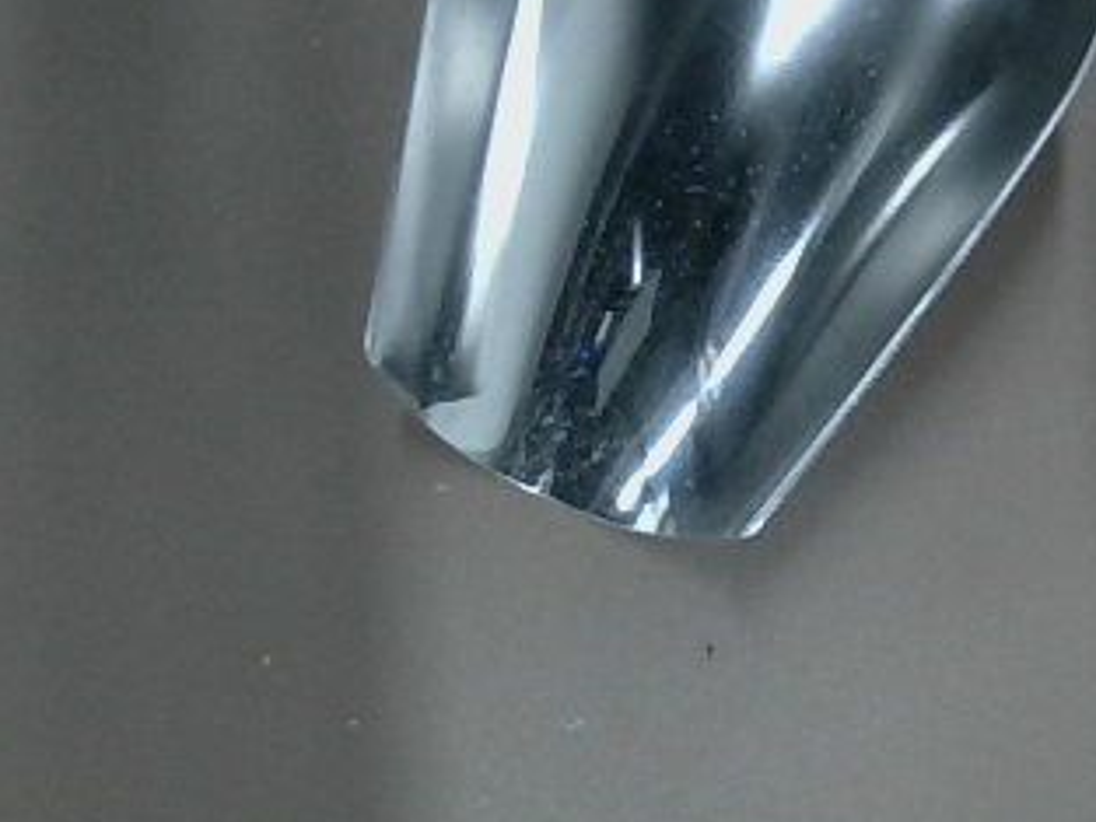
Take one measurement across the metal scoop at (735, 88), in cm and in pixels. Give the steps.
Real span ≈ 9.6 cm
Edge pixels: (424, 30), (1036, 146)
Span in the image = √((1036 − 424)² + (146 − 30)²) = 623 px
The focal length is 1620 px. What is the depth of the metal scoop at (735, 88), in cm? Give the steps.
Distance from the camera = focal length × real span ÷ span in the image = 1620 × 9.6 ÷ 623 = 25.0 cm
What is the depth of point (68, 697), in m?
0.29
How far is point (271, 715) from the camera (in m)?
0.29
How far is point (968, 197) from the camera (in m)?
0.25
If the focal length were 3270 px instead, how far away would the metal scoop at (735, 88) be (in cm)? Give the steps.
Distance from the camera = focal length × real span ÷ span in the image = 3270 × 9.6 ÷ 623 = 50.4 cm
